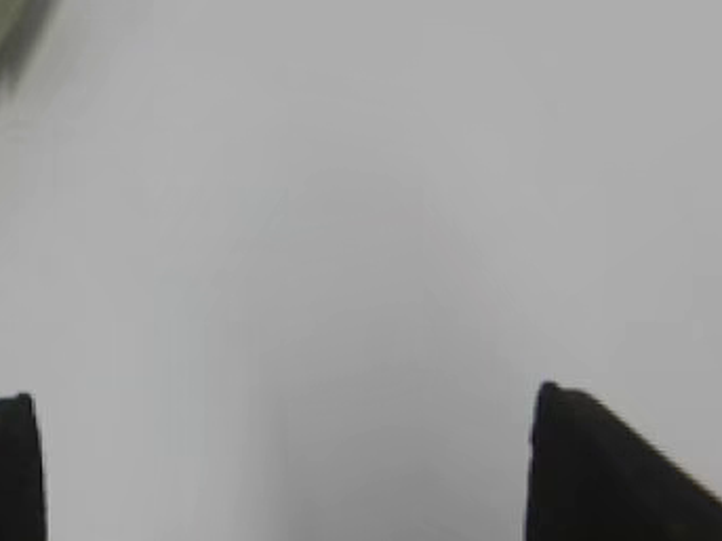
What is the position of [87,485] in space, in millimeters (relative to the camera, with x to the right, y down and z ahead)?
(-95, 75, 355)

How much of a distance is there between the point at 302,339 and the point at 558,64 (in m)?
0.17

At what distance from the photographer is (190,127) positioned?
1.465ft

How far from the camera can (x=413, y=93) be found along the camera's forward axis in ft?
1.48

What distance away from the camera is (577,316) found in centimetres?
38.7

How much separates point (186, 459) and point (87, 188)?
0.14m

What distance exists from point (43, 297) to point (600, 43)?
264 millimetres

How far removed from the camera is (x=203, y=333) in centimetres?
38.7

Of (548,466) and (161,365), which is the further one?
(161,365)

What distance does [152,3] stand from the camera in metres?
0.49

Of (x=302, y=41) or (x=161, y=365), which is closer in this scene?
(x=161, y=365)

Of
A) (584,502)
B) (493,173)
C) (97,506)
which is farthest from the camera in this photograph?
(493,173)

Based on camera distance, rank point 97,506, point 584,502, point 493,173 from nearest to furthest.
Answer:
1. point 584,502
2. point 97,506
3. point 493,173

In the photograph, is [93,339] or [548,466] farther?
[93,339]

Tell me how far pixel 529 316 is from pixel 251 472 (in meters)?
0.12

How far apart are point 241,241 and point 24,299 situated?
88 millimetres

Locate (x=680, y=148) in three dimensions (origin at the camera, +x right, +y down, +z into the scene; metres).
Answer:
(0.129, -0.050, 0.429)

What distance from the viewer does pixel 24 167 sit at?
438 mm

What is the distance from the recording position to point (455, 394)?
14.58 inches

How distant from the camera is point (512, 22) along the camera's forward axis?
474mm

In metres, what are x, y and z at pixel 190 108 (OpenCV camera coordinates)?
(-0.076, -0.072, 0.453)

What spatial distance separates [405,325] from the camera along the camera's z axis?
387mm
